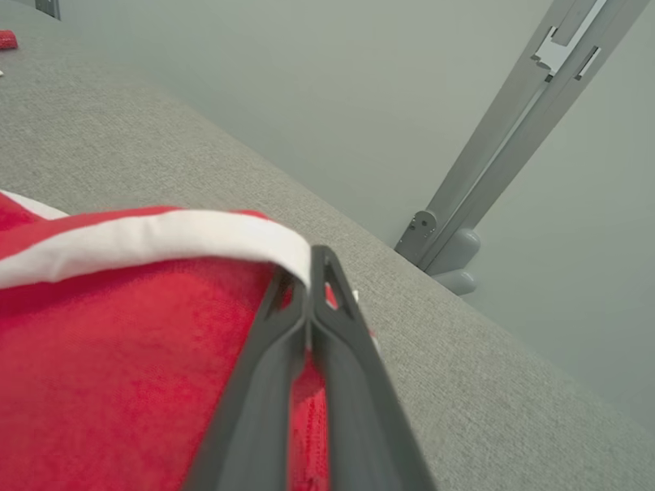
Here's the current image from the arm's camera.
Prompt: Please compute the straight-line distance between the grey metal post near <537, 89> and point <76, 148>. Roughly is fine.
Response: About 44 cm, straight-line.

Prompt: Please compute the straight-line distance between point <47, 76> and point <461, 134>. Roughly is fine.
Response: About 44 cm, straight-line.

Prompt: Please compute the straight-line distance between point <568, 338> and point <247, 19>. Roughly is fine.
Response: About 62 cm, straight-line.

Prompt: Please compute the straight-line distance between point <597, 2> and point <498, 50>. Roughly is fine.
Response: About 9 cm, straight-line.

